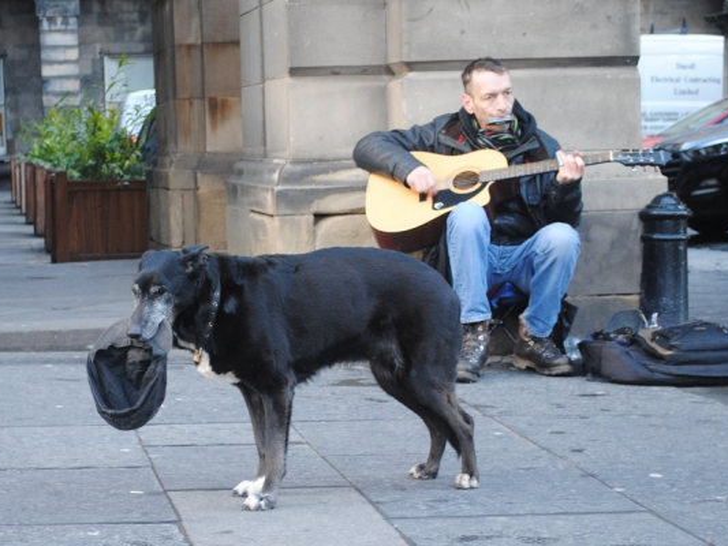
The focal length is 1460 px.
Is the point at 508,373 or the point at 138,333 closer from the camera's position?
the point at 138,333

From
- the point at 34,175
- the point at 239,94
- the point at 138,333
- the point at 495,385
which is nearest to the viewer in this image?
the point at 138,333

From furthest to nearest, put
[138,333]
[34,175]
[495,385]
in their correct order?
[34,175], [495,385], [138,333]

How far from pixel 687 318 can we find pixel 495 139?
5.68ft

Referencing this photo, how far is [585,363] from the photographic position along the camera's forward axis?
7.55 meters

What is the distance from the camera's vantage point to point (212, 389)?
710 cm

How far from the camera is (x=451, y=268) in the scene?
7.23 metres

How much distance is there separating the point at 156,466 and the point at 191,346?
0.92m

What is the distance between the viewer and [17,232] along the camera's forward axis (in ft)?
61.0

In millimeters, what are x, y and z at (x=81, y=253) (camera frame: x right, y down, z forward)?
(-2596, -182, 13322)

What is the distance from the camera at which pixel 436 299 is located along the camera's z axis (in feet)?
16.7

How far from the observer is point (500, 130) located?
23.8 feet

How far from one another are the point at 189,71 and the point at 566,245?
620 centimetres

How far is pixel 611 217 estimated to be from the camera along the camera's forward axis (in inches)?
321

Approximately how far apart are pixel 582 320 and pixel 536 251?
971mm

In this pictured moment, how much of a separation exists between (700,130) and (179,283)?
13252 millimetres

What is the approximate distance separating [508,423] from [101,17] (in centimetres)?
3082

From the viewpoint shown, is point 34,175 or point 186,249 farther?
point 34,175

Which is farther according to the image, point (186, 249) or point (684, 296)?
point (684, 296)

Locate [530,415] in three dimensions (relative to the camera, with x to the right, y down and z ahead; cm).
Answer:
(74, 63, 652)

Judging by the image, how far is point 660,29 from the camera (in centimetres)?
3541

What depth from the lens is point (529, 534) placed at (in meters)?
4.54

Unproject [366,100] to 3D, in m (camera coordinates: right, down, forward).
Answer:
(0.02, -0.99, 8.38)
